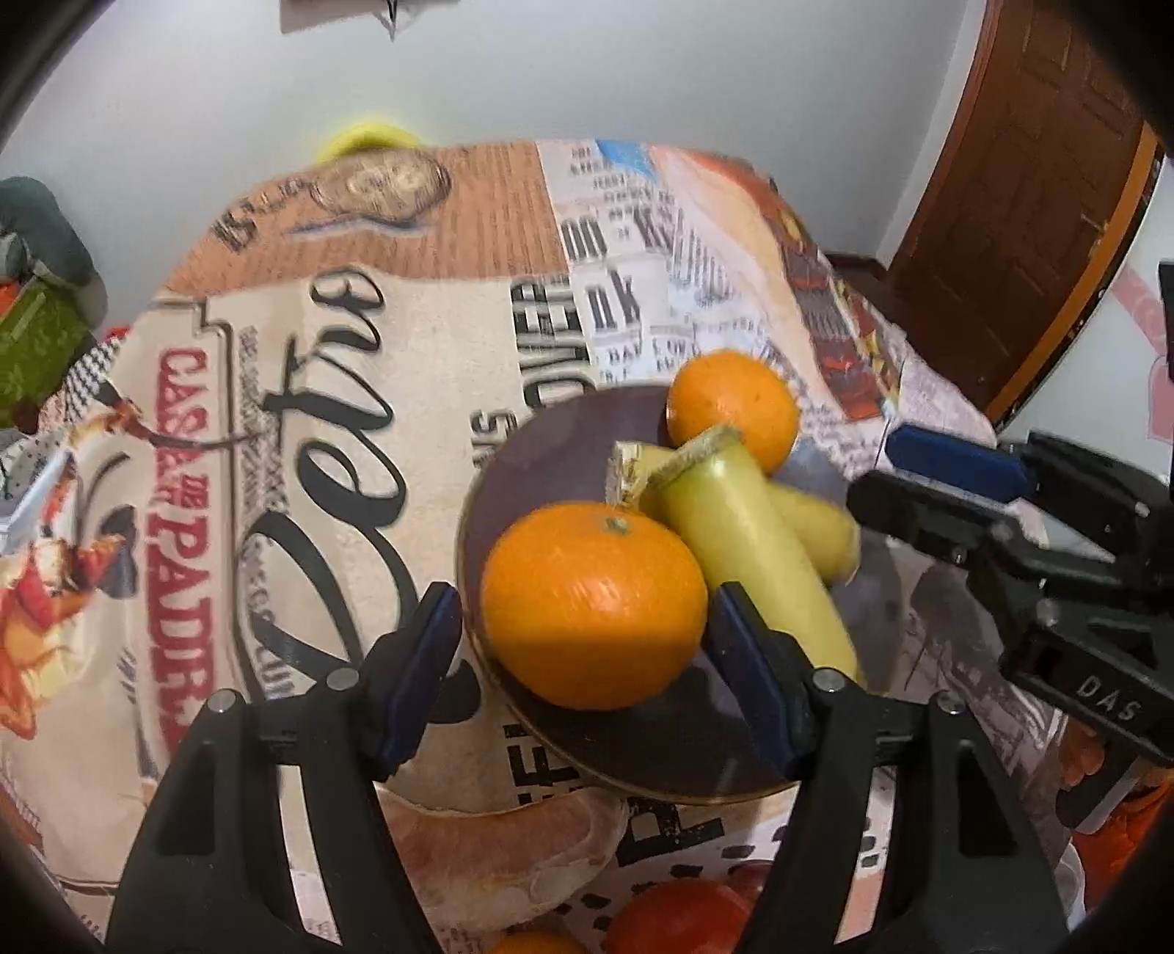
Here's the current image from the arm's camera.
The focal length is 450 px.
Q: Compared with the dark plate @ (x=679, y=746), is the large orange @ (x=593, y=597) down or up in the picture?
A: Up.
Q: From what you can see, is the large orange @ (x=593, y=597) narrow enough to fit between fingers opened to 10 centimeters?
A: Yes.
